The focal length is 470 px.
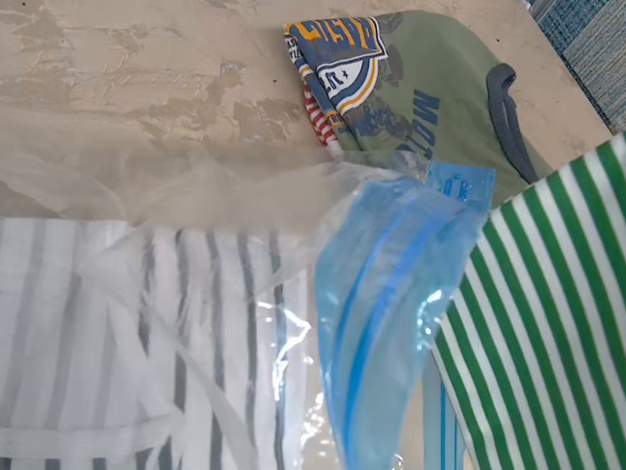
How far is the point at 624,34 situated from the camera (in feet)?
2.030

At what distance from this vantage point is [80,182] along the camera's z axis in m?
0.298

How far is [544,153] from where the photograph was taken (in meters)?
0.512

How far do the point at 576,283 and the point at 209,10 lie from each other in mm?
364

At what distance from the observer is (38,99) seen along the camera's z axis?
12.58 inches

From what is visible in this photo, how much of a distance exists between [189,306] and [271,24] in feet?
0.919

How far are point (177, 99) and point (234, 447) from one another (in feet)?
0.773

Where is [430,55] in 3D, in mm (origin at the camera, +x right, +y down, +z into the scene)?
(113, -157, 444)

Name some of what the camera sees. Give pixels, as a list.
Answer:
- blue zip strip (383, 299)

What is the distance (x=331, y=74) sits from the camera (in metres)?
0.385

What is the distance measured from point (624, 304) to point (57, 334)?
0.822 ft

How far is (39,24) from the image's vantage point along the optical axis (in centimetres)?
35.0

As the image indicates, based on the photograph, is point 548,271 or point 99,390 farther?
point 99,390

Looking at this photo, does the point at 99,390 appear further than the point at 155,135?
No

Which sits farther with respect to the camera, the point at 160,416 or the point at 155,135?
the point at 155,135

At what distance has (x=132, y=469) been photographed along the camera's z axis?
0.213 m

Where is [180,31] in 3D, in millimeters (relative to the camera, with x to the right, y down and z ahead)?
(-100, -148, 397)

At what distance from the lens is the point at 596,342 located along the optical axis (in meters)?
0.176
